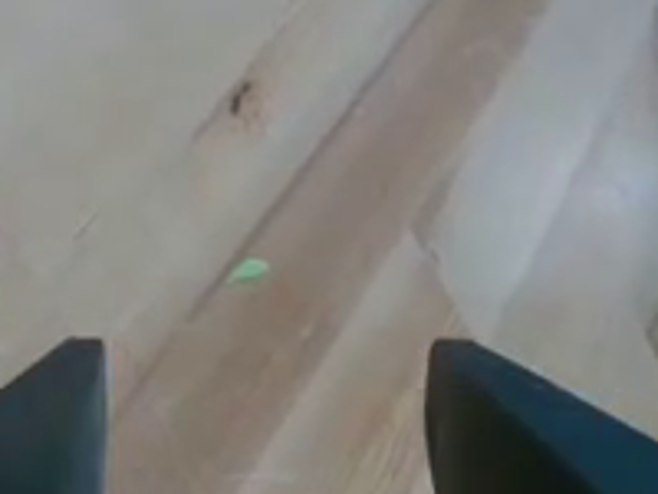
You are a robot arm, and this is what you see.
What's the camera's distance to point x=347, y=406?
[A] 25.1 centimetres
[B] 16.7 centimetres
[A] 25.1 centimetres
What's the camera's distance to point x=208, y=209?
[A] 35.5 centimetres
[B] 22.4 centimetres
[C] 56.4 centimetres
[B] 22.4 centimetres
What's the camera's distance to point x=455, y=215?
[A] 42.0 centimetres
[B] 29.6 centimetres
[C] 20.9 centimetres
[B] 29.6 centimetres
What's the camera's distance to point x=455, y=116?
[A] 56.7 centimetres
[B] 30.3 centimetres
[B] 30.3 centimetres
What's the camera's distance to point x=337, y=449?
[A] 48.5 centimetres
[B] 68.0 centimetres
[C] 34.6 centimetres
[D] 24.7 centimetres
[D] 24.7 centimetres
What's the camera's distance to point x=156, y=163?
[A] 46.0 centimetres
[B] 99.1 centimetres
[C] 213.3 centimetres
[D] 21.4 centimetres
[D] 21.4 centimetres
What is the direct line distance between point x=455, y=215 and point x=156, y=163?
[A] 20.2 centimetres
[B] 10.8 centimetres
[B] 10.8 centimetres
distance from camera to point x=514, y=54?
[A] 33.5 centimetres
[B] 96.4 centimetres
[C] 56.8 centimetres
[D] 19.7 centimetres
[A] 33.5 centimetres
